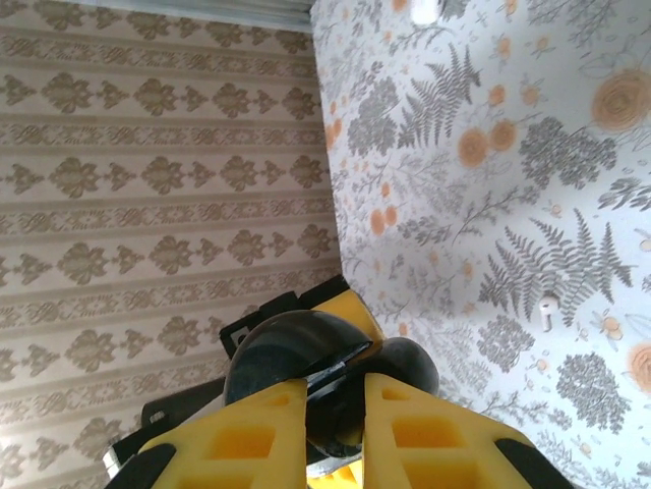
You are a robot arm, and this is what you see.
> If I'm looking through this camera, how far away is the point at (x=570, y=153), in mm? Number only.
322
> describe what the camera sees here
Yellow gripper fingers sit around a glossy black rounded object, with a beige striped ornamental pattern on the left and a white surface printed with grey ferns and orange flowers on the right.
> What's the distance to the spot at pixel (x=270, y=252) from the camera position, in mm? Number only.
768
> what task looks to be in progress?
The gripper seems to be holding or handling a glossy black rounded object, but the wider task isn't clear.
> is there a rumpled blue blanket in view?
No, there's no blue blanket in view.
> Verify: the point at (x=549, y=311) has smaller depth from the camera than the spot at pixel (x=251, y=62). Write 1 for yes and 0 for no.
1
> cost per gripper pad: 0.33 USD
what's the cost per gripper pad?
0.33 USD
